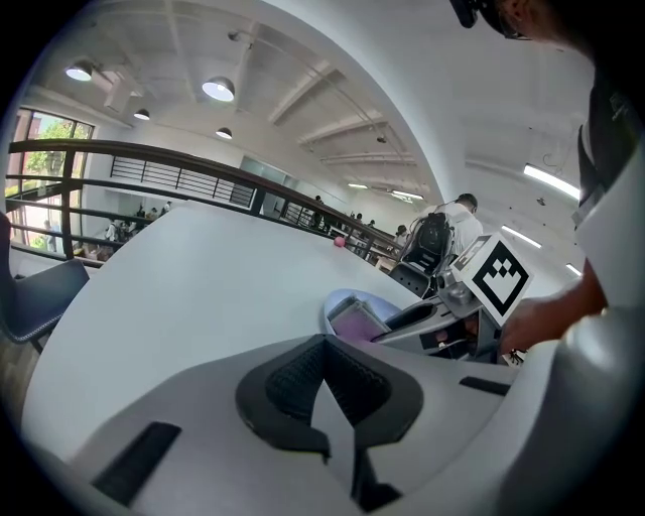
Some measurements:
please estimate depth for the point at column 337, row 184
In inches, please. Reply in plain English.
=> Measured from the camera, the point at column 337, row 184 is 257.9 in away.
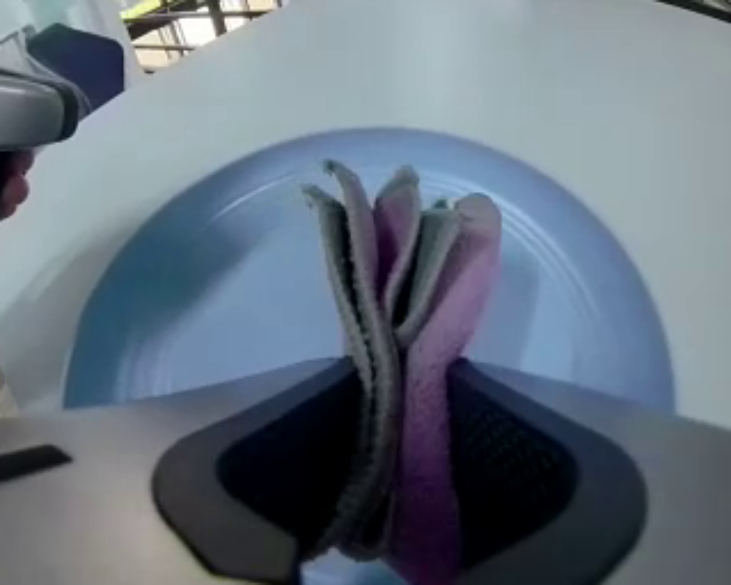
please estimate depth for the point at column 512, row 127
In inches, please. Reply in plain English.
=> Measured from the camera, the point at column 512, row 127 is 9.7 in away.
